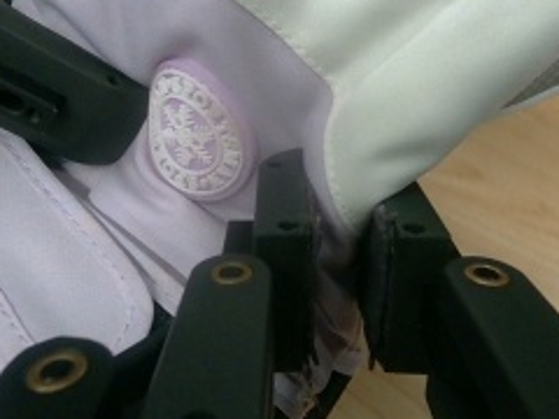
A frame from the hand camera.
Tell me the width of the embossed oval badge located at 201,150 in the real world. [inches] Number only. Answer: 0.8
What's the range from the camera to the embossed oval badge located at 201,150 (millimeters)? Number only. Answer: 103
